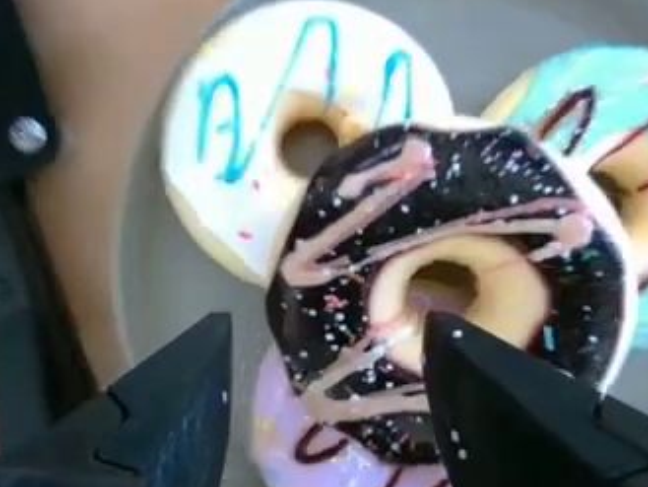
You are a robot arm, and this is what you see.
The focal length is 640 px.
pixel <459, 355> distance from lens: 9.0 cm
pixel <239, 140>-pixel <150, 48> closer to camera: Pixel <239, 140>
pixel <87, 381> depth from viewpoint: 19.1 cm
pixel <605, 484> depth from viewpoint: 6.1 cm
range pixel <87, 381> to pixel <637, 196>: 16.5 cm
